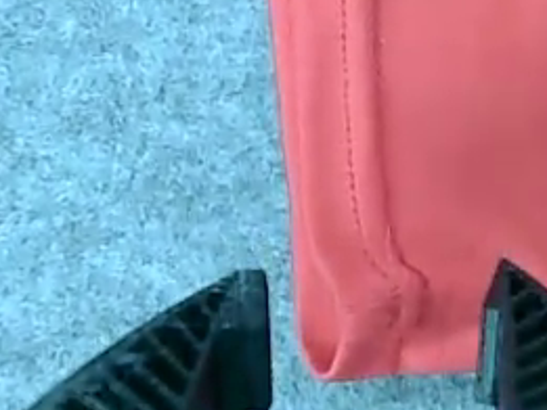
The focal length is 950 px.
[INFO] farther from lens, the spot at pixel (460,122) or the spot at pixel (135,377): The spot at pixel (460,122)
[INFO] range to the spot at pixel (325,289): 18.7 centimeters
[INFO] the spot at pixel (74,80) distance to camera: 19.8 centimeters
